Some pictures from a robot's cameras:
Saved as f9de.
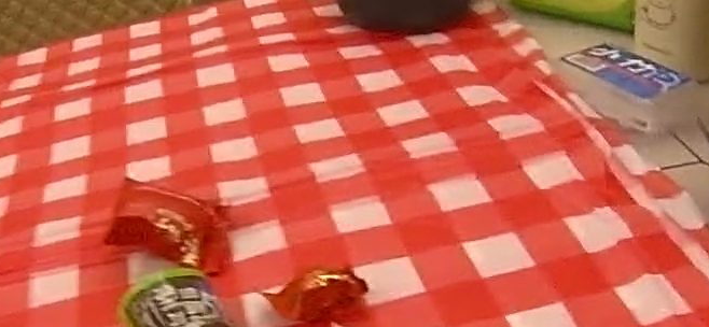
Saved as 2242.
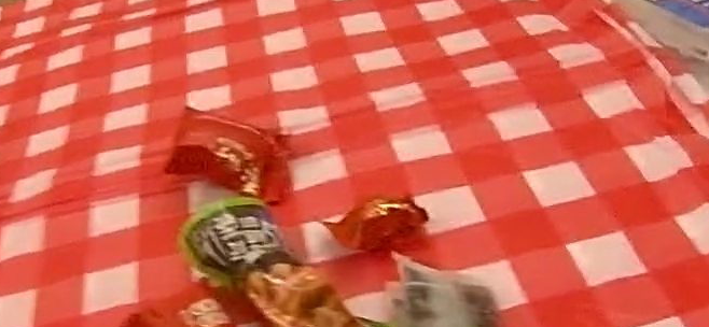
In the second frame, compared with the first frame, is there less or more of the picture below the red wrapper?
More
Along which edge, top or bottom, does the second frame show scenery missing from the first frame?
Bottom
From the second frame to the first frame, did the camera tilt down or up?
Up
